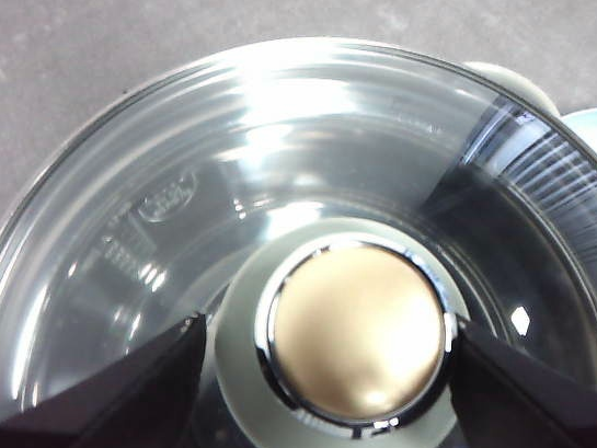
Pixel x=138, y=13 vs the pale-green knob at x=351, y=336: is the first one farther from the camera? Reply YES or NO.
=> YES
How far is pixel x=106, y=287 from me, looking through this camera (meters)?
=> roughly 0.191 m
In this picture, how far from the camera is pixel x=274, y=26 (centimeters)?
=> roughly 38.7 cm
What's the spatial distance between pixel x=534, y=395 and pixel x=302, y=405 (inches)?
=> roughly 1.8 in
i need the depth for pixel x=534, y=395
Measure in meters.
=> roughly 0.085 m
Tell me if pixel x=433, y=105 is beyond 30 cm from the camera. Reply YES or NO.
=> NO
